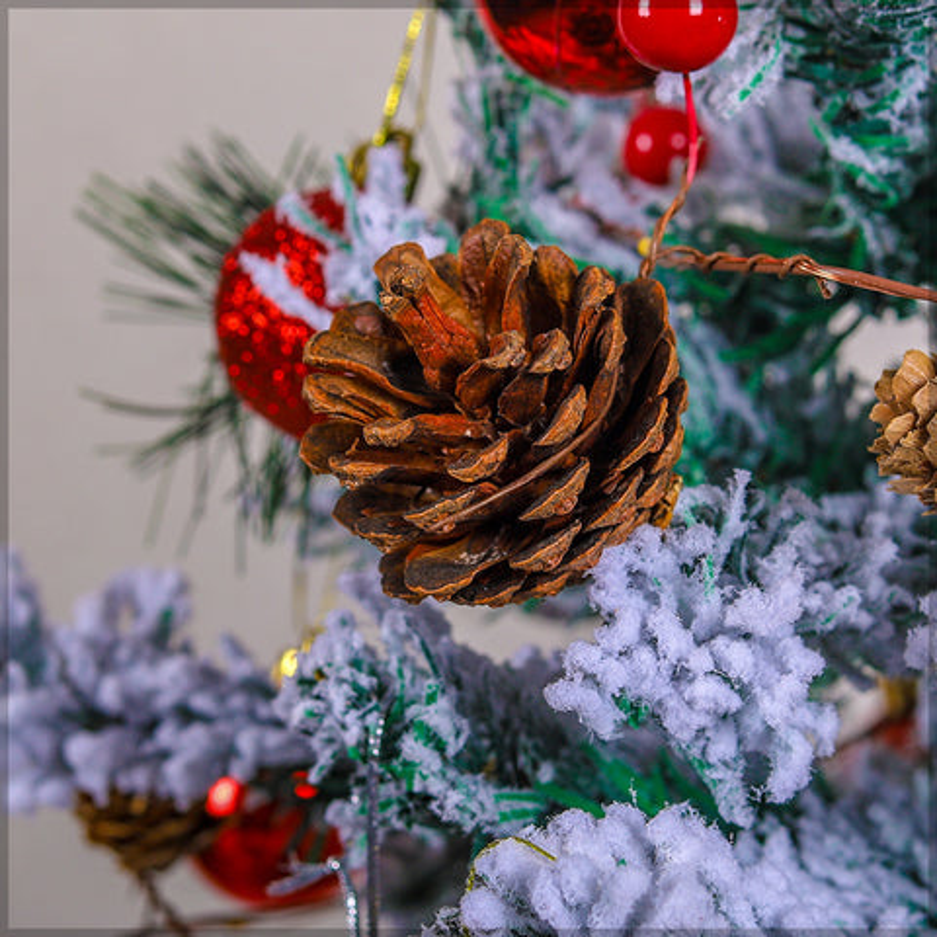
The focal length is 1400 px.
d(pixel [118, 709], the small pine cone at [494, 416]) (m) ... 0.123
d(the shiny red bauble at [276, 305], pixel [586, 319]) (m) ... 0.064
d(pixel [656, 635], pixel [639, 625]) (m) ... 0.003
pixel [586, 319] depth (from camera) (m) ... 0.190
